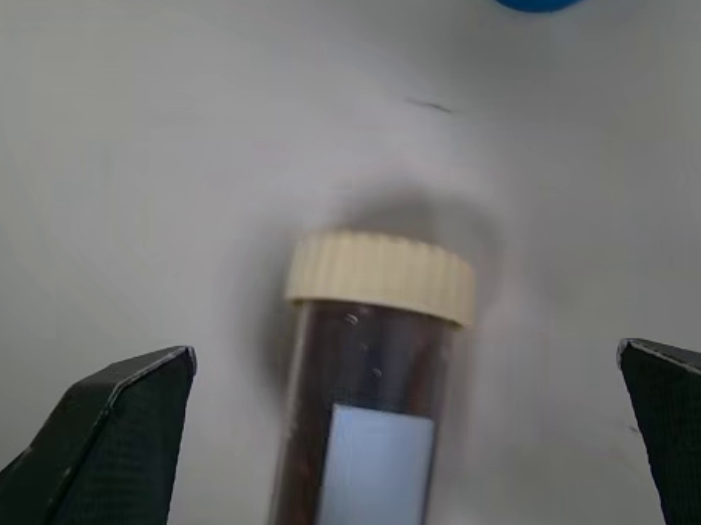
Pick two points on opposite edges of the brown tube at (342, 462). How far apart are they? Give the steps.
Actual span ≈ 2.5 cm
Edges: (282, 455), (428, 472)
Span in pixels = √((428 − 282)² + (472 − 455)²) = 147 px
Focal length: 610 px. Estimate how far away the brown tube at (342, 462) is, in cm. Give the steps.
Depth = focal length × actual span / span in pixels = 610 × 2.5 / 147 = 10.4 cm
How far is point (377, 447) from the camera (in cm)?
10.2
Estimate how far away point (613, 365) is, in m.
0.11
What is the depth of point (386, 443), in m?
0.10
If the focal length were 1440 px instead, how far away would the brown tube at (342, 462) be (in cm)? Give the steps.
Depth = focal length × actual span / span in pixels = 1440 × 2.5 / 147 = 24.5 cm
